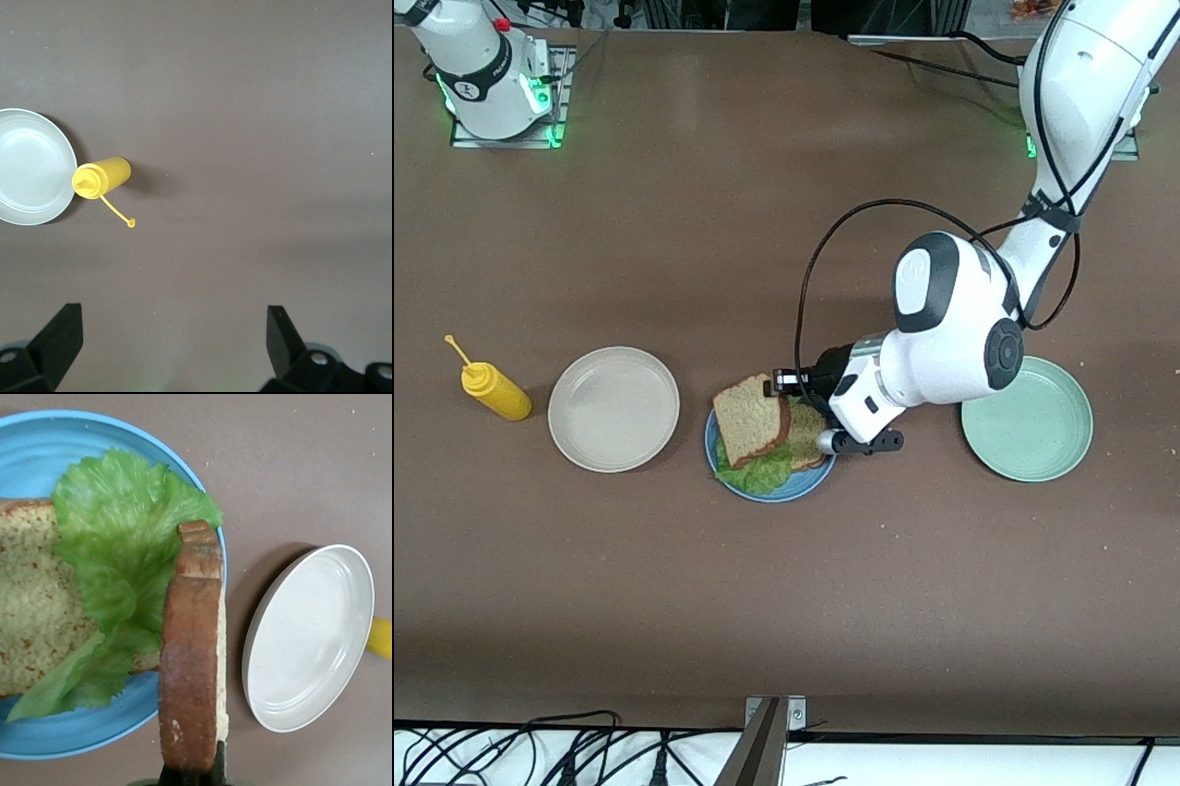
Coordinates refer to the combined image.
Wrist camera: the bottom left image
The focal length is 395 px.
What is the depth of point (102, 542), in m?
0.208
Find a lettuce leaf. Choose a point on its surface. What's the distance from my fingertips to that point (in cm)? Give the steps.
Where the fingertips would meet: pixel (196, 763), depth ≈ 16.4 cm
Lettuce leaf: pixel (121, 565), depth ≈ 21.3 cm
Forward = object depth - fingertip depth = 21.3 - 16.4 = 4.9 cm
Right of the fingertips ≈ -4.3 cm
Down from the fingertips ≈ -8.9 cm
Straight-line distance = sqrt(forward^2 + right^2 + down^2) = sqrt(4.9^2 + (-4.3)^2 + (-8.9)^2) = 11.0 cm
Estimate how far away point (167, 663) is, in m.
0.117
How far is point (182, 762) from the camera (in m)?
0.124
